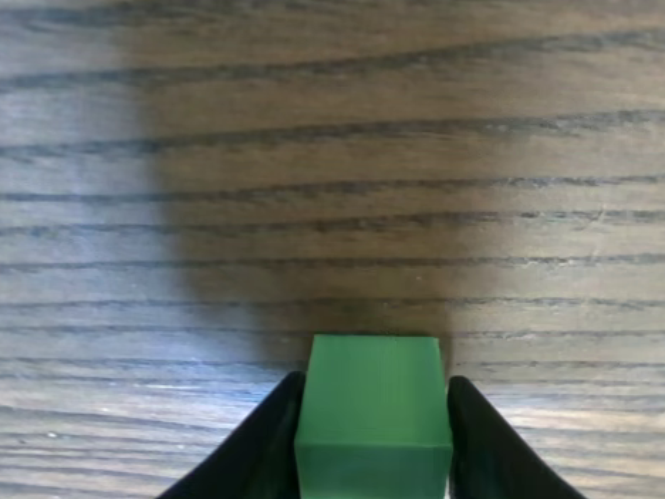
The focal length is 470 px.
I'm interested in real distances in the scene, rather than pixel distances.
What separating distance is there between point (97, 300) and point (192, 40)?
0.185ft

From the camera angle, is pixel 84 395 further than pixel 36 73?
Yes

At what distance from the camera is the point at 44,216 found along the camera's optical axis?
0.091m

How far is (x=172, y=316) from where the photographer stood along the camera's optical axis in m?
0.100

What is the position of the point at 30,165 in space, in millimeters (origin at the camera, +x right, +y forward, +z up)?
(-52, 86, 15)

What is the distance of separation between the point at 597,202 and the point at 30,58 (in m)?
0.096

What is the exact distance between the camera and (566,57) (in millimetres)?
68

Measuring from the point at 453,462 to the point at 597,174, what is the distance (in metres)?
0.054

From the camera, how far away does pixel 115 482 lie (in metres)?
0.129

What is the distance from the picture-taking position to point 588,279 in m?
0.086

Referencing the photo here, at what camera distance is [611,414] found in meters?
0.103

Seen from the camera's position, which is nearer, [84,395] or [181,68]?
[181,68]

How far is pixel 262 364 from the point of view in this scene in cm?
10.4

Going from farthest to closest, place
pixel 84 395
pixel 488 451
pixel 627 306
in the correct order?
pixel 84 395
pixel 627 306
pixel 488 451

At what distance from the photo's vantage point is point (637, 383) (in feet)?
0.321

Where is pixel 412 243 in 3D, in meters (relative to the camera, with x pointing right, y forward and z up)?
(0.015, 0.087, 0.001)

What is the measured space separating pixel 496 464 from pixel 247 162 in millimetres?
61

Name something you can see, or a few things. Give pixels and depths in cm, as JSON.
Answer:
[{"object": "green cube", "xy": [372, 408], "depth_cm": 8.0}, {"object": "wood table", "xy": [377, 165], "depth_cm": 8.0}]
